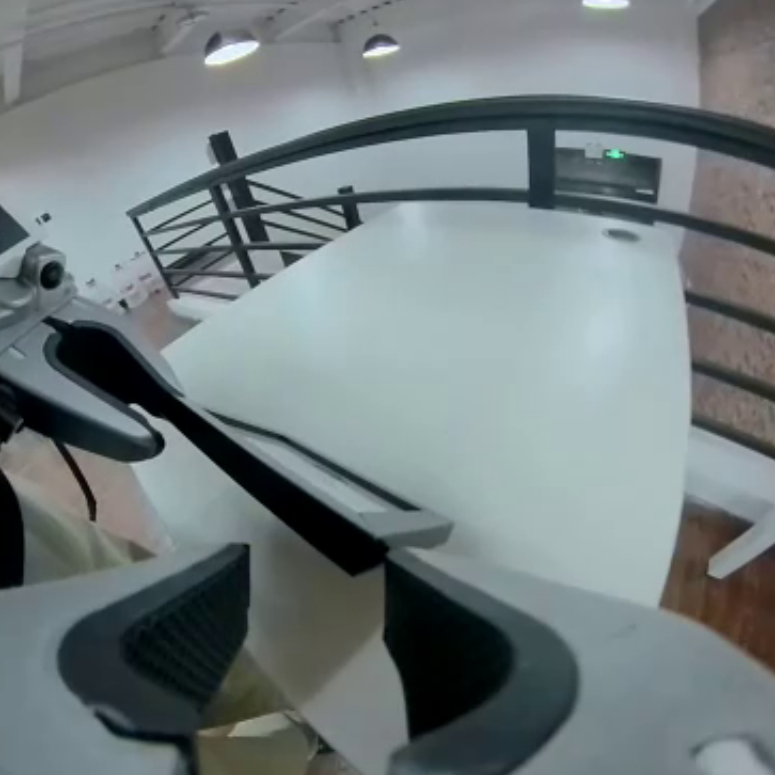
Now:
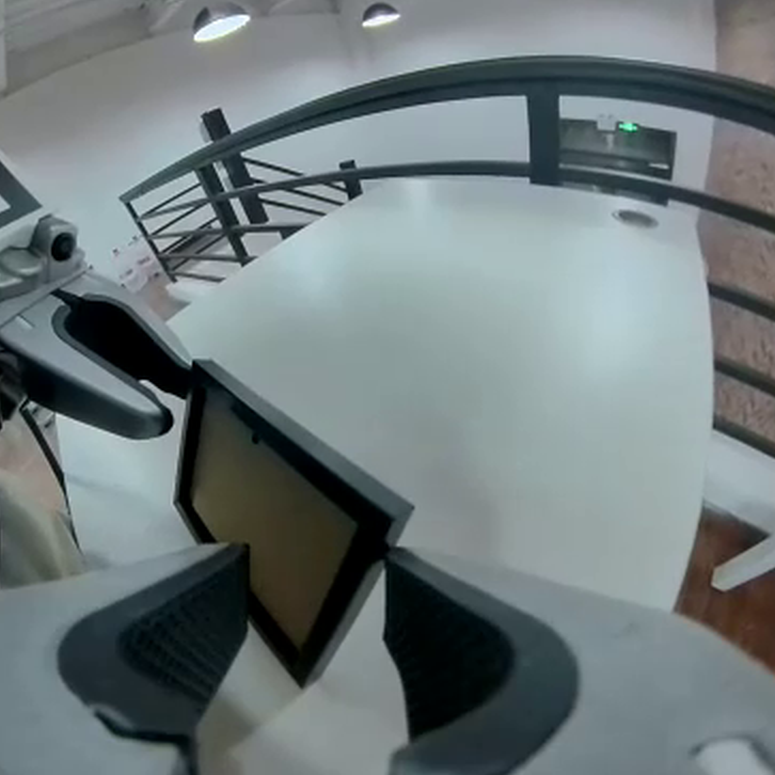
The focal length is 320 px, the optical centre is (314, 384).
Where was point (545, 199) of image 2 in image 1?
[539, 222]
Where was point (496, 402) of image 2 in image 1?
[518, 373]
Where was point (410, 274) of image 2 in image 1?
[433, 281]
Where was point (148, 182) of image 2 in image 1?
[155, 200]
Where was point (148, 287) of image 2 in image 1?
[148, 303]
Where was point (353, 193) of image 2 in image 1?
[352, 218]
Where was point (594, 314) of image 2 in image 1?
[589, 311]
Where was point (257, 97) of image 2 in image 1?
[261, 120]
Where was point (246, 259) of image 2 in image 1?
[254, 277]
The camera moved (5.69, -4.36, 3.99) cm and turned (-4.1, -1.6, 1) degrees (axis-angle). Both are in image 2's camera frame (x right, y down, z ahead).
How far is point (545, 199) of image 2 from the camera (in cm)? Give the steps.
Match in image 1: (539, 222)
Lens distortion: too large to triangulate
Depth ≈ 39.8 cm
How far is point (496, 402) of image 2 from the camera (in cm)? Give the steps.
Match in image 1: (518, 373)
Lens distortion: too large to triangulate
Depth ≈ 20.5 cm
